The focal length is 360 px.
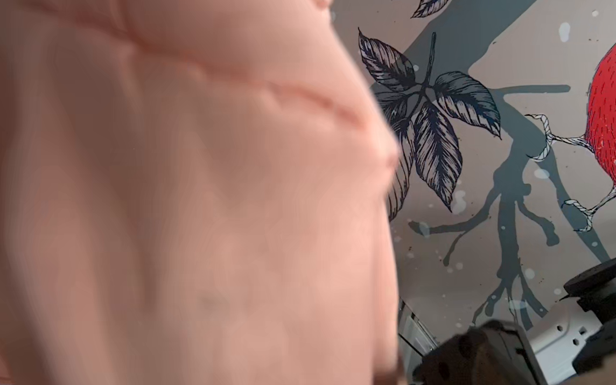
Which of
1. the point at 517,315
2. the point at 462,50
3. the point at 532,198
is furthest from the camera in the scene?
the point at 517,315

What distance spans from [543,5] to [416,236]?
0.41 m

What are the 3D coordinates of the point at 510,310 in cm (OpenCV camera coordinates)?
(36.9, 19.9, 65.9)

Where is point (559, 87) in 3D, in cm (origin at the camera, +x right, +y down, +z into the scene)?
(36.8, -14.4, 49.6)

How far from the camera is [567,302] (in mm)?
341

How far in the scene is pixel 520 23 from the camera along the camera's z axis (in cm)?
48.7

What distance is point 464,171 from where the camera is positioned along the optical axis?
60.1 cm

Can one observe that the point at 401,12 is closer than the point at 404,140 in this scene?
Yes

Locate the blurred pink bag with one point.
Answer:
[152,175]

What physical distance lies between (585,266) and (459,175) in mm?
240

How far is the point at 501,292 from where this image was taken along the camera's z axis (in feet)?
2.14

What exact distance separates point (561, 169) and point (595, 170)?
0.143ft

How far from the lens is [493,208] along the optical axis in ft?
1.97

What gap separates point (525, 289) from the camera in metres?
0.63

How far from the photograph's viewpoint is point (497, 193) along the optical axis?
0.59 metres

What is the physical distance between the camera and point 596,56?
1.518 ft

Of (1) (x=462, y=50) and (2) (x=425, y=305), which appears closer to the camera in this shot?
(1) (x=462, y=50)

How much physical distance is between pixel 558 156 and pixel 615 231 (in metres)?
0.14
